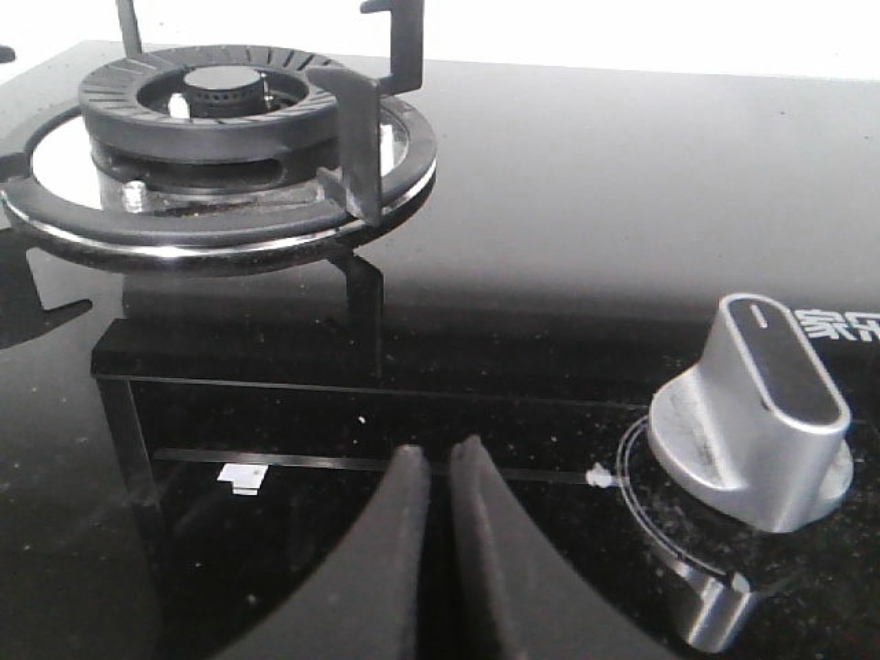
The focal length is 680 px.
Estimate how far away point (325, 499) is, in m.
0.161
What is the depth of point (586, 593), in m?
0.074
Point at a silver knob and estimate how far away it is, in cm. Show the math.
Position in the image: (754, 413)
Edge pixels: (708, 505), (815, 351)
Size in pixels = √((815 − 708)² + (505 − 351)²) = 188 px
True size ≈ 4.0 cm
Distance = focal length × true size ÷ size in pixels = 680 × 4.0 ÷ 188 = 14.5 cm
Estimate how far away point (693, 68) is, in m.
0.559
